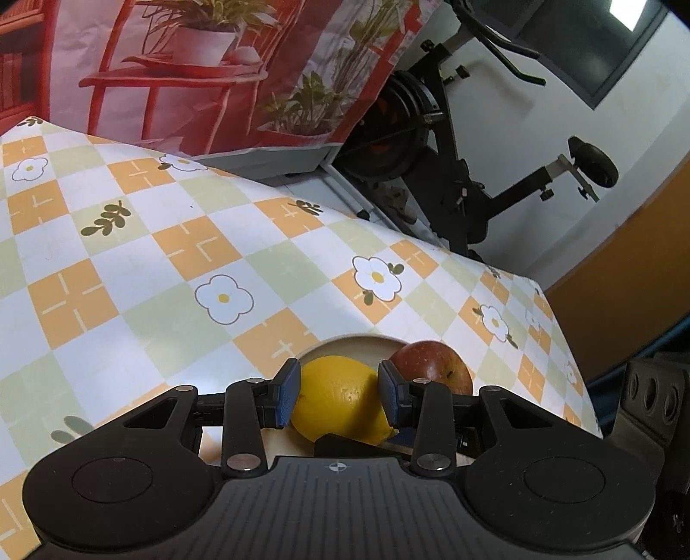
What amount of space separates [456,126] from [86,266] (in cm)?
143.8

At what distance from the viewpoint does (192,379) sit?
17.9cm

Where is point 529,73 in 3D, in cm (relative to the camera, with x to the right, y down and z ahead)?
(78.3, -89.2, 91.8)

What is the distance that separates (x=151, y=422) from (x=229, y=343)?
0.422 ft

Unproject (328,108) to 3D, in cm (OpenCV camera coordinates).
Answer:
(-3.1, -58.8, 92.3)

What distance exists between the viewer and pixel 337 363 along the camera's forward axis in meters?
0.166

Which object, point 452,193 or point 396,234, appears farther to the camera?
point 452,193

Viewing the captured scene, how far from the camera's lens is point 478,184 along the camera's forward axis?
88.7 cm

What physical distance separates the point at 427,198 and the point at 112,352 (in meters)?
1.204

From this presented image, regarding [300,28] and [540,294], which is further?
[300,28]

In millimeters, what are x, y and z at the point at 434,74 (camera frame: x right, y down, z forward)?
(350, -788, 940)

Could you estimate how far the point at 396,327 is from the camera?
291mm

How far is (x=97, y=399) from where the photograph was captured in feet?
0.457

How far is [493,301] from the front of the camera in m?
0.410

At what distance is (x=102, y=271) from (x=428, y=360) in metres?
0.232

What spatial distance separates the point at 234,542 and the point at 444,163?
121.3 centimetres

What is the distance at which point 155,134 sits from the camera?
57.5 cm

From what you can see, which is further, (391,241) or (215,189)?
(391,241)

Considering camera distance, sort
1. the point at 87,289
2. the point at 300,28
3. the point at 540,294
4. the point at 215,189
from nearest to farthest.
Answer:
the point at 87,289 < the point at 215,189 < the point at 540,294 < the point at 300,28

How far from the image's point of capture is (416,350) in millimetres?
207

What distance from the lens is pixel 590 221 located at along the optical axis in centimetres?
101.5

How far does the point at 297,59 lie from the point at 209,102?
0.853ft

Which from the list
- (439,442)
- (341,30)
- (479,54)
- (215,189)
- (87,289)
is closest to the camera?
(439,442)
